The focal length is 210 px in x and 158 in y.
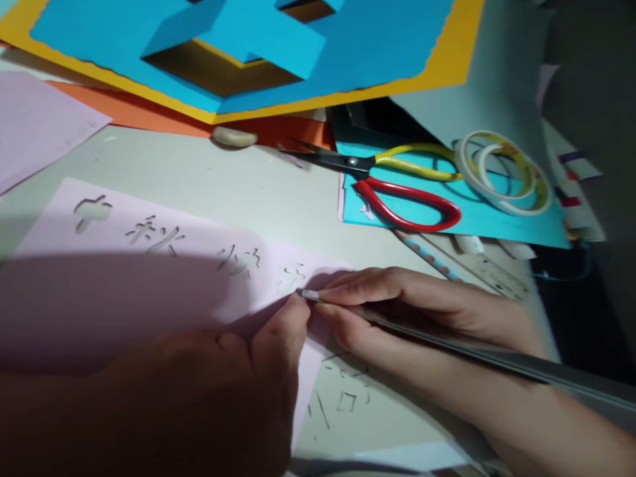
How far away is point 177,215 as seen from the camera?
4.80 inches

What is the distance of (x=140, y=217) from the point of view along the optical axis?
11.0cm

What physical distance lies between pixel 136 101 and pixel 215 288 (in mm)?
198

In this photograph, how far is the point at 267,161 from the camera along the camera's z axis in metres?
0.17

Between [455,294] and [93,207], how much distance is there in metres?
0.21

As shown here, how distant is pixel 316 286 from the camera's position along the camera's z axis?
0.17m

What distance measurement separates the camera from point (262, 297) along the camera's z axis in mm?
144

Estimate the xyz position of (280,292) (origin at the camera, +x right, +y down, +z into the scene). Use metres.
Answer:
(-0.026, 0.051, 0.151)

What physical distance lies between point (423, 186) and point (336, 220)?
3.59 inches

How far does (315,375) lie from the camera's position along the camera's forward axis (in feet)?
0.49

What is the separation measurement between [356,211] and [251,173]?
0.311ft

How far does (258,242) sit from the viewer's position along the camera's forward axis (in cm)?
14.9

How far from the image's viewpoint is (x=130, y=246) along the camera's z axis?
0.11 meters

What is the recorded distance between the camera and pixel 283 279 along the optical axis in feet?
0.51

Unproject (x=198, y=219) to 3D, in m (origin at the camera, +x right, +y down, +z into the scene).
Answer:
(-0.079, -0.018, 0.129)

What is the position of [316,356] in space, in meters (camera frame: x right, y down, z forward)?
(-0.002, 0.107, 0.152)

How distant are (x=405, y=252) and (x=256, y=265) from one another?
5.12 inches
